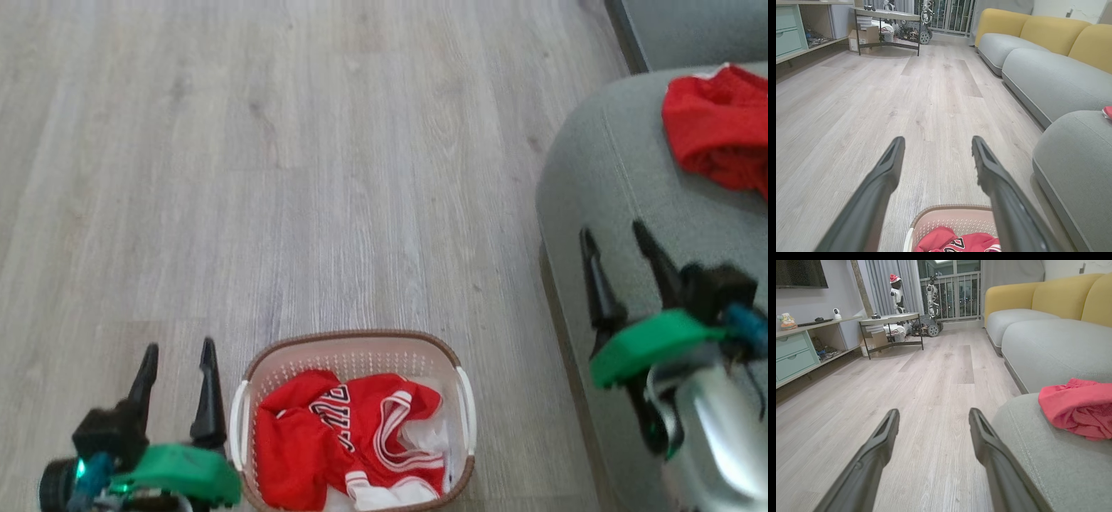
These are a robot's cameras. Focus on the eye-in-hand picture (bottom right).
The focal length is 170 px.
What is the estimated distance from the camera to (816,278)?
206.3 centimetres

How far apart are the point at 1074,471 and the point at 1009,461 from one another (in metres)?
0.285

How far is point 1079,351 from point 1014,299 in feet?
7.395

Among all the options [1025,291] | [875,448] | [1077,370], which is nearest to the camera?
[875,448]

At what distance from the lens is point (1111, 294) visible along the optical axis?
1191 mm

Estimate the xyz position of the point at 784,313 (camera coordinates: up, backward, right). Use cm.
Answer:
(72.7, -161.3, -158.5)

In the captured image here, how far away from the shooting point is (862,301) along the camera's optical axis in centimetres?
265.8

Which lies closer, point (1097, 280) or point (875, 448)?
point (875, 448)

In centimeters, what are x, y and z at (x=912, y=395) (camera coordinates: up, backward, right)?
(-7.6, -129.9, -23.3)

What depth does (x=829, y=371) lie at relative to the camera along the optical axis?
2037mm

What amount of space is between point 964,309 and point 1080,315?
263.1 centimetres

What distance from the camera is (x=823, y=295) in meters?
2.219

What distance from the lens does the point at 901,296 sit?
3.134 m

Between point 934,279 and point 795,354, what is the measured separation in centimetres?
272.6

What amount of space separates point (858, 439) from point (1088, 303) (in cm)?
195.5

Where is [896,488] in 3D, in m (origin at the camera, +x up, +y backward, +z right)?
(-0.389, -0.656, -0.180)

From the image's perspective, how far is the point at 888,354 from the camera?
7.949 ft

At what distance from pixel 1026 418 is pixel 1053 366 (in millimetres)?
455

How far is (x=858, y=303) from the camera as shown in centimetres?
290.1

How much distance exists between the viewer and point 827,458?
81.1 centimetres

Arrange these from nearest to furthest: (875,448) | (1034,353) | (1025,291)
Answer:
(875,448)
(1034,353)
(1025,291)

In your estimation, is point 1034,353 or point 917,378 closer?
point 1034,353

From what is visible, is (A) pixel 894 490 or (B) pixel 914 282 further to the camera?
(B) pixel 914 282
